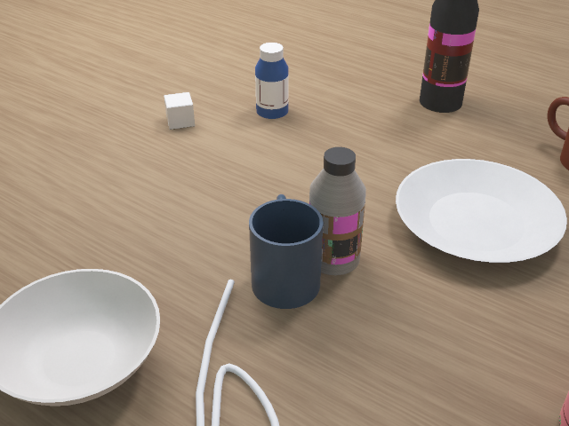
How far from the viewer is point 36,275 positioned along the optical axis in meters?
0.720

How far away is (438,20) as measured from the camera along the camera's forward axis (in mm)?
900

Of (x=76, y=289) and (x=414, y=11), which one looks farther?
(x=414, y=11)

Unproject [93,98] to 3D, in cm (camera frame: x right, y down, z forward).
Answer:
(-27.2, -16.4, 100.5)

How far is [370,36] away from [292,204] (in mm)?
571

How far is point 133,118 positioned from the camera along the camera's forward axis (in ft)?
3.152

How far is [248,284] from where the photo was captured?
0.710 meters

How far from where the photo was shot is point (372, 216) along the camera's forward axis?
795 mm

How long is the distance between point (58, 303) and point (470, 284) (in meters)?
0.404

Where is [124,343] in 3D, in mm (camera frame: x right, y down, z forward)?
(-146, 120, 643)

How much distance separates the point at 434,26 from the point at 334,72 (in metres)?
0.196

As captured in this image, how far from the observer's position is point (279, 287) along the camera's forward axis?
66.6 centimetres

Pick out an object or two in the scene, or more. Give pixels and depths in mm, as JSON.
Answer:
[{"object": "bottle", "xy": [340, 210], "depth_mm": 667}, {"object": "plate", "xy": [481, 210], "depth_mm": 796}]

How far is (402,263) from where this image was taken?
0.734 metres

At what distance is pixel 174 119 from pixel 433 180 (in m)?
0.347

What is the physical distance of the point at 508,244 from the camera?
751 millimetres

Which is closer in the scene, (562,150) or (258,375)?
(258,375)

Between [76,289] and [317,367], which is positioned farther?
[76,289]
